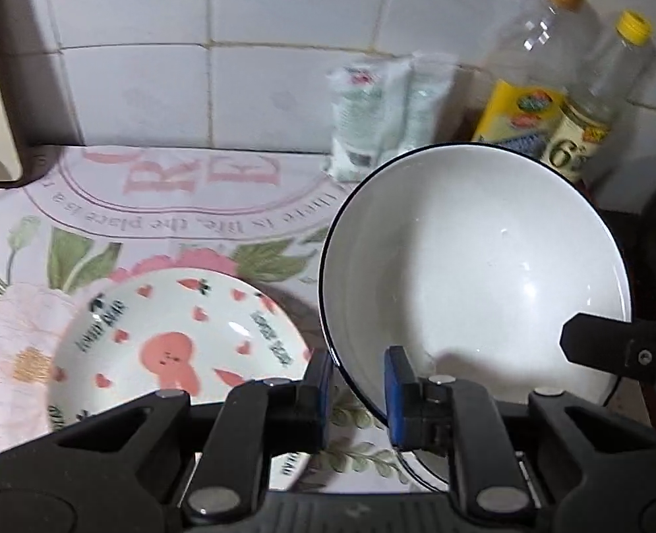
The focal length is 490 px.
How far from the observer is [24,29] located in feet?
1.164

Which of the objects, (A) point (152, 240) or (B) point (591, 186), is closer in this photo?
(A) point (152, 240)

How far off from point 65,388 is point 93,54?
29.8 centimetres

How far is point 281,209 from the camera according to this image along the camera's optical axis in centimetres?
47.4

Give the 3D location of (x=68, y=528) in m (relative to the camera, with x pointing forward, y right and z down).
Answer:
(0.051, -0.034, 0.035)

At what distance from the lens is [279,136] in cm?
50.4

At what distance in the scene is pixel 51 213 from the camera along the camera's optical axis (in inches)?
17.03

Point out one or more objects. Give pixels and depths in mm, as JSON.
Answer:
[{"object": "bowl", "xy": [475, 265], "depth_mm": 198}, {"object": "plate", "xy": [179, 344], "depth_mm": 365}]

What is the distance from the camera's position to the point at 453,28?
398 millimetres

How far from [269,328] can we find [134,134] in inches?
10.74

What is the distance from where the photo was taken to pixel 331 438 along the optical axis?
36.6 centimetres

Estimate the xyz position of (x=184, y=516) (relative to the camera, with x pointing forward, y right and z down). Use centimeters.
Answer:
(6.1, -2.0, 3.5)

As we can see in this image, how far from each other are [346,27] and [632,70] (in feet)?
1.027

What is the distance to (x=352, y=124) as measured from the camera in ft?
1.432

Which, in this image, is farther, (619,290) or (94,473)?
(619,290)

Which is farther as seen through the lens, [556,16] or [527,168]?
[556,16]

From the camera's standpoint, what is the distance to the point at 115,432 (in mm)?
85

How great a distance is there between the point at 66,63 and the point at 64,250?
0.589 feet
